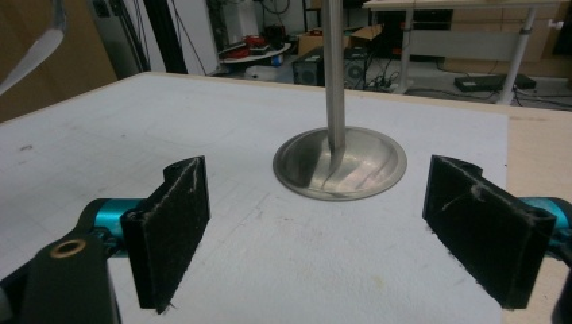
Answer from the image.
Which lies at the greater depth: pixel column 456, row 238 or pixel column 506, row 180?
pixel column 506, row 180

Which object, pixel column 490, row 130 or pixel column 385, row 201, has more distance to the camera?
pixel column 490, row 130

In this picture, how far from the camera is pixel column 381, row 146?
approx. 32.6 cm

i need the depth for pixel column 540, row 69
approx. 197.9 cm

